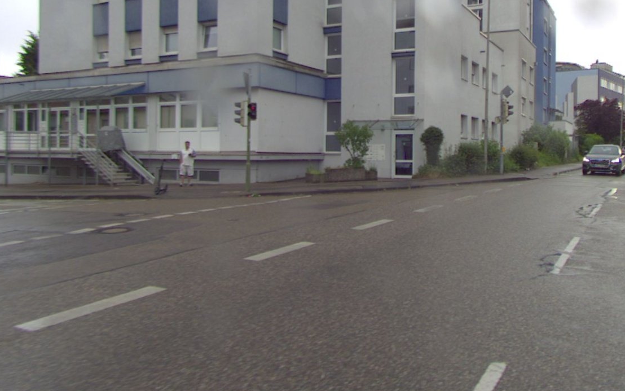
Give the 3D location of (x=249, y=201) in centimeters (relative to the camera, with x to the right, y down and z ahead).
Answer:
(-173, 13, 1573)

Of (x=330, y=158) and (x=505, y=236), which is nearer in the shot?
(x=505, y=236)

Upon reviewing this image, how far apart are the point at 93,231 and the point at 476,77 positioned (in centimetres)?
2888

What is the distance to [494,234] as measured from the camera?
29.2ft

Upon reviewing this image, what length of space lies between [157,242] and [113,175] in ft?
57.4

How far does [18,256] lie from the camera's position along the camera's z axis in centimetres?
787

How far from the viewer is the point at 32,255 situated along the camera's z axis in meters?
7.93

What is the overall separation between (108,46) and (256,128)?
945 cm

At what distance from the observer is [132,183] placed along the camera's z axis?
83.2 feet

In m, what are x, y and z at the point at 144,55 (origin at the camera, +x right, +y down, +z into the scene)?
(-7.61, -6.19, 25.72)

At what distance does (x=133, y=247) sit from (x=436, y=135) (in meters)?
17.1

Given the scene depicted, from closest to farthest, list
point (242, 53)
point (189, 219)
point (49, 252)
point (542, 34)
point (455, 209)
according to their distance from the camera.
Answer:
point (49, 252) → point (189, 219) → point (455, 209) → point (242, 53) → point (542, 34)

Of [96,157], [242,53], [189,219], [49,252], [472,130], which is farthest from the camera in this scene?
[472,130]

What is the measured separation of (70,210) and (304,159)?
43.8 ft

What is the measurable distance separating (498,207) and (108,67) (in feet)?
67.9

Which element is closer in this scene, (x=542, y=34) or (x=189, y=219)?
(x=189, y=219)

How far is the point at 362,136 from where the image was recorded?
21.3 metres

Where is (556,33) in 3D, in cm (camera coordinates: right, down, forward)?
(2543, -1613, 5568)

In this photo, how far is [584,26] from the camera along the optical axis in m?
51.0

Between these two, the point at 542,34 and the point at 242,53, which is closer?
the point at 242,53

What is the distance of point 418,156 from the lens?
24652mm

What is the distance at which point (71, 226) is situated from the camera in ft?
35.8

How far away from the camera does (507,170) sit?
2594cm
